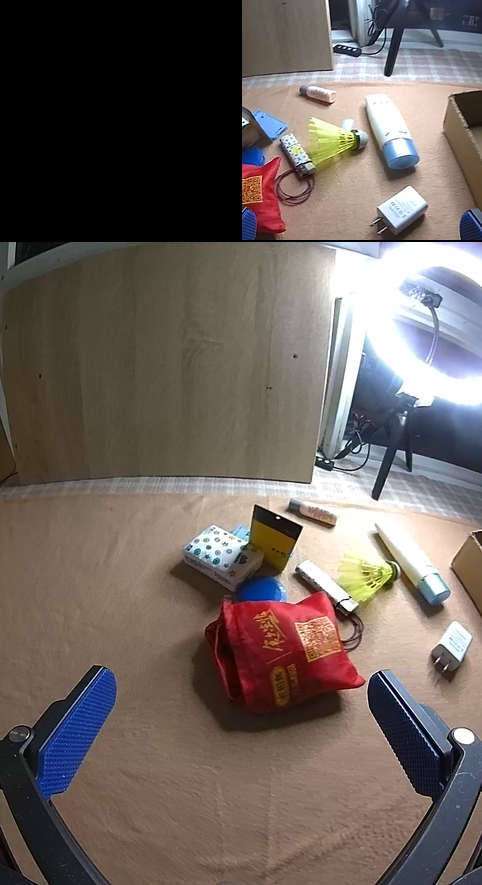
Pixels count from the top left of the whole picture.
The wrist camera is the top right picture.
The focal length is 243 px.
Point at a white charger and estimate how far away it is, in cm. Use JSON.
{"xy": [401, 211], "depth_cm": 24.9}
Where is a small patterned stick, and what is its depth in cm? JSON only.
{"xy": [297, 154], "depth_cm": 33.0}
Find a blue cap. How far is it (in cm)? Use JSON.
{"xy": [400, 153], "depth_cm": 29.4}
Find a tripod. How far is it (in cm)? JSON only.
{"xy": [395, 35], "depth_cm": 43.1}
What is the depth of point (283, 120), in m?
0.395
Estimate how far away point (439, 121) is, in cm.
36.3
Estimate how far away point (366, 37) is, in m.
0.530
